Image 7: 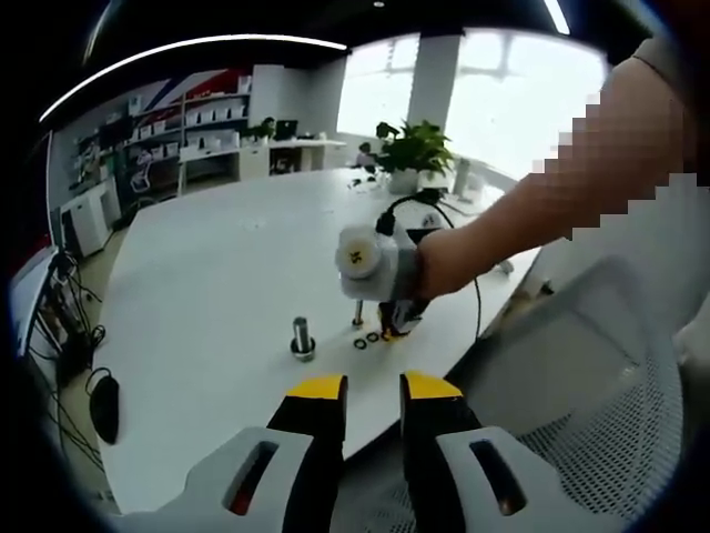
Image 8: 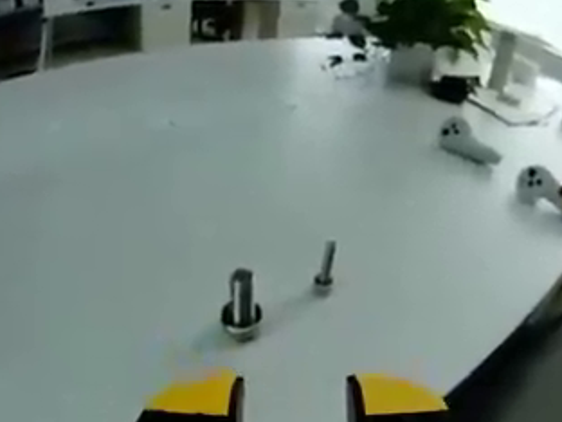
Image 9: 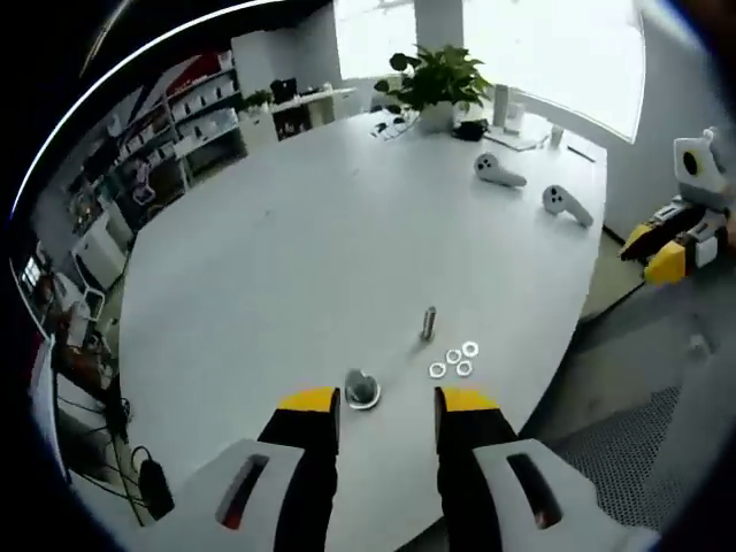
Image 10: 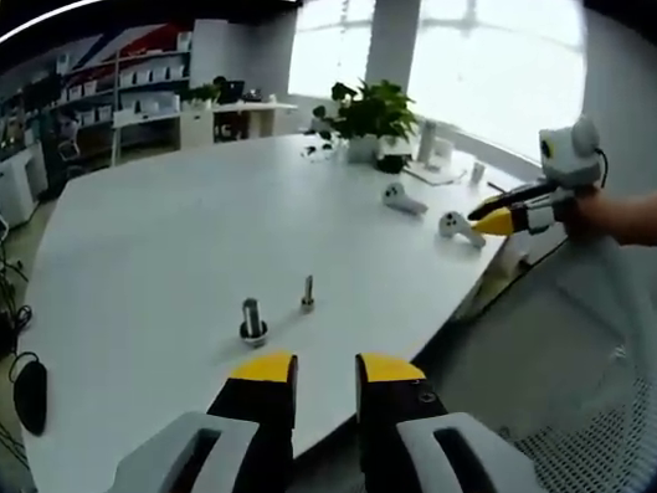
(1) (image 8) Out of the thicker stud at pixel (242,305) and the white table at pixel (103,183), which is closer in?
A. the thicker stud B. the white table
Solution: A
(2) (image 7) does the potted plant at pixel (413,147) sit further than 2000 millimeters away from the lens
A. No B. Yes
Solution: A
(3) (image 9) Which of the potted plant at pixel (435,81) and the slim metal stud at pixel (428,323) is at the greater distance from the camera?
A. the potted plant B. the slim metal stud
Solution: A
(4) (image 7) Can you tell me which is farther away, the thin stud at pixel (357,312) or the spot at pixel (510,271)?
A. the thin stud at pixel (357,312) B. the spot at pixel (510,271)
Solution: B
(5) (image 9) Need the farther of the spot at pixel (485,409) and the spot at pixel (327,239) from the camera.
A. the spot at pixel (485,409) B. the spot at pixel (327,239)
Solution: B
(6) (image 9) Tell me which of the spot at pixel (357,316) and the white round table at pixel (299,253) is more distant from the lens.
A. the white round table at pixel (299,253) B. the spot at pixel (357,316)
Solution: A
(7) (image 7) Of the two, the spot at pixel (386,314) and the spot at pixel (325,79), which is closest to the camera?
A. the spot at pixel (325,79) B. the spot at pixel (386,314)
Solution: B
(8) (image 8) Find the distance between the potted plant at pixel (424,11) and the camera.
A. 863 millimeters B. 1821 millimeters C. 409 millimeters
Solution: A
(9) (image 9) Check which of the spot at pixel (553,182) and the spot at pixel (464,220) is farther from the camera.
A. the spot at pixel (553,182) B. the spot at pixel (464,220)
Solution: A
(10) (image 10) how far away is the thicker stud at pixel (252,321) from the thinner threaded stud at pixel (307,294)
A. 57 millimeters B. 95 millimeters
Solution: B
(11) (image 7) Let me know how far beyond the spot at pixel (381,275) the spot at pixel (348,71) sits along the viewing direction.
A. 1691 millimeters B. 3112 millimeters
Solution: B
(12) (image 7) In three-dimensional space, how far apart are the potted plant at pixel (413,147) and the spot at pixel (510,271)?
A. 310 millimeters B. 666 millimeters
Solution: B
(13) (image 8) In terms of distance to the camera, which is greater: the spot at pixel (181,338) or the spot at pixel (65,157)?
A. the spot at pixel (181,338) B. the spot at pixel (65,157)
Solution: B
